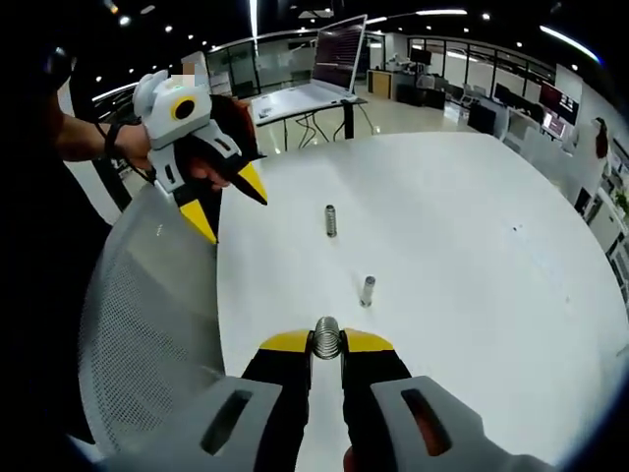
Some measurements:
Input: So how far away from us is the spring at (327, 336) in this picture?
1) 6 centimetres
2) 3 centimetres
3) 11 centimetres
Output: 3
Input: So how far away from us is pixel (203, 105) in this picture?
1) 8 centimetres
2) 16 centimetres
3) 30 centimetres
Output: 2
Input: So how far away from us is pixel (277, 78) in this picture?
1) 423 centimetres
2) 194 centimetres
Output: 1
Input: So how far away from us is pixel (496, 289) in this picture?
1) 24 centimetres
2) 17 centimetres
Output: 1
Input: So how far away from us is pixel (283, 299) in this picture?
1) 14 centimetres
2) 27 centimetres
3) 51 centimetres
4) 96 centimetres
Output: 2
Input: So how far away from us is pixel (463, 351) in this picture?
1) 30 centimetres
2) 19 centimetres
Output: 2
Input: Has pixel (392, 412) got more than 2 centimetres of space between it and the camera?
1) Yes
2) No
Output: 1
Input: What is the distance between the camera and pixel (368, 113)?
1) 316 centimetres
2) 444 centimetres
Output: 1
